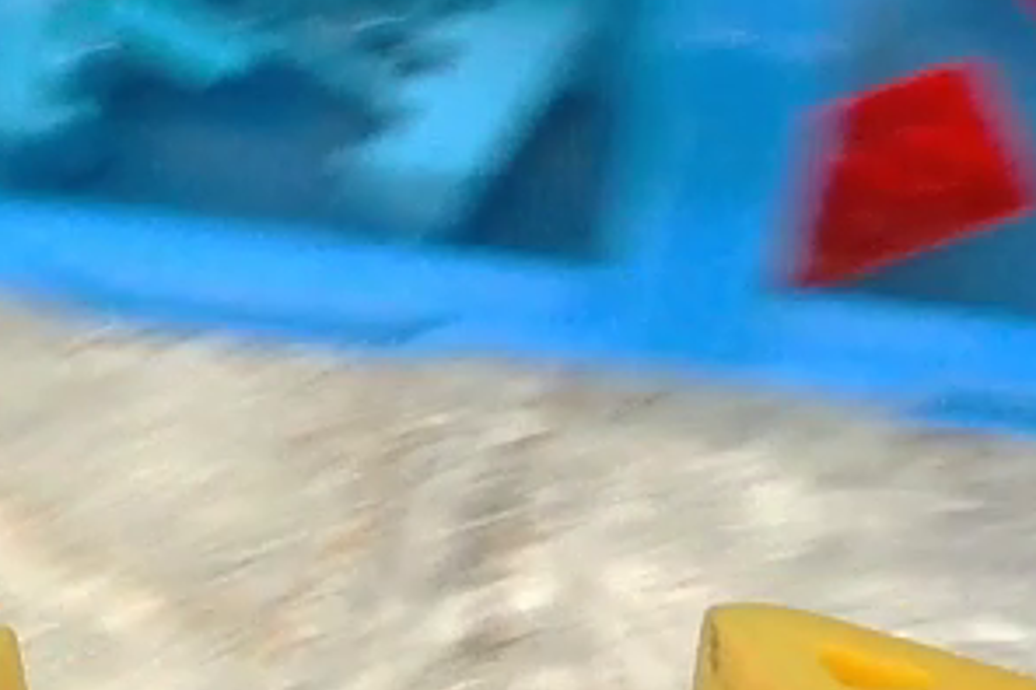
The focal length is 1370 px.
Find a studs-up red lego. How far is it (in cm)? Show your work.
Position in the image: (918, 159)
Edge pixels: (871, 93), (928, 248)
Apparent size = sqrt((928 - 871)^2 + (248 - 93)^2) = 165 px
Physical size: about 3.2 cm
Depth = focal length * physical size / apparent size = 1370 * 3.2 / 165 = 26.6 cm
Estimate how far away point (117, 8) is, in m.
0.270
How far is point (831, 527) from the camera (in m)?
0.269
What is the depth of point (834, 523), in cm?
26.9
